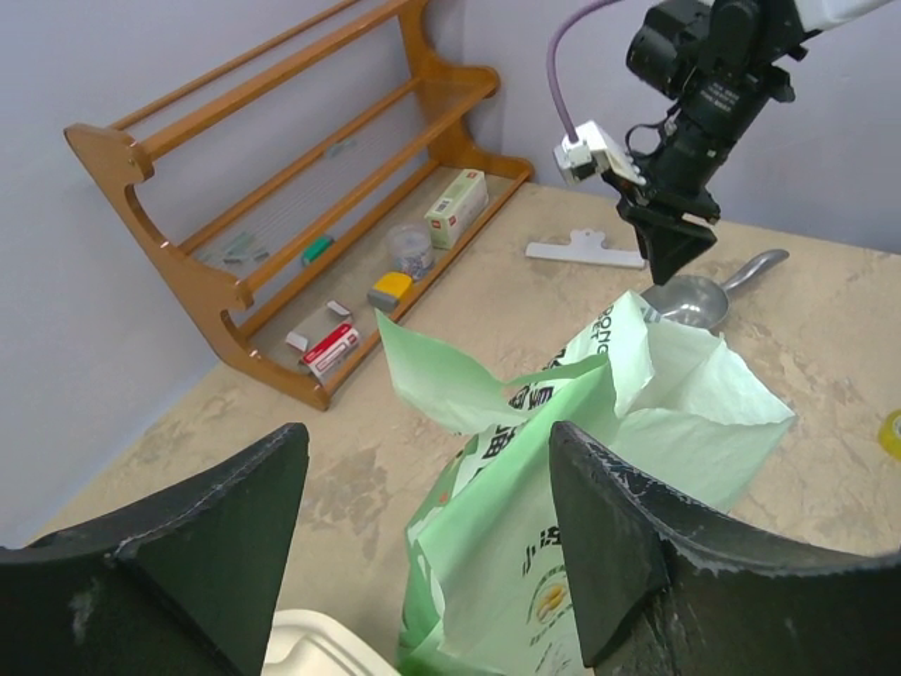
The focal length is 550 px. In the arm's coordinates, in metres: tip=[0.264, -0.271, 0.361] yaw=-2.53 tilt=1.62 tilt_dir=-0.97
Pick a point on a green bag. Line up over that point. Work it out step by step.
Green bag: pixel (499, 602)
Where the gripper would land: (476, 560)
Error right in the image ≈ 0.003 m
Error up in the image ≈ -0.001 m
Image right, in the arm's axes = (cos(yaw), sin(yaw)) = (cos(-2.53), sin(-2.53)) = (-0.819, -0.574)
Image up, in the arm's axes = (-sin(yaw), cos(yaw)) = (0.574, -0.819)
Move = error right · image right + error up · image up = 0.003 · (-0.819, -0.574) + (-0.001) · (0.574, -0.819) = (-0.003, -0.001) m
Goal = tip + move = (0.264, -0.271) + (-0.003, -0.001) = (0.261, -0.272) m
Length of the move = √((-0.003)² + (-0.001)²) = 0.003 m
Lined up to begin with (within 0.02 m)? 0.003 < 0.02, so yes
